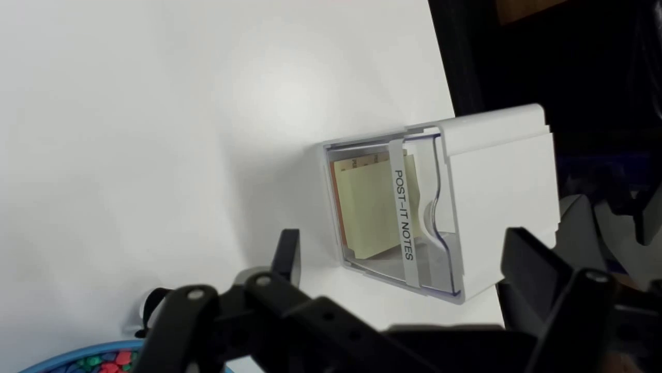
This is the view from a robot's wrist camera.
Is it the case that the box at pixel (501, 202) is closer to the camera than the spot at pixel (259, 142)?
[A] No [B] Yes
[B]

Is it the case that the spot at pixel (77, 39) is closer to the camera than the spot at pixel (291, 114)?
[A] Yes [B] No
[A]

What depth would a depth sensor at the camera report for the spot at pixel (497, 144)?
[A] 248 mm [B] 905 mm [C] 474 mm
[A]

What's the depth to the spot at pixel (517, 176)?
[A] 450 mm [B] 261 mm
[B]

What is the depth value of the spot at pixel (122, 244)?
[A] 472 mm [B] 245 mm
[B]

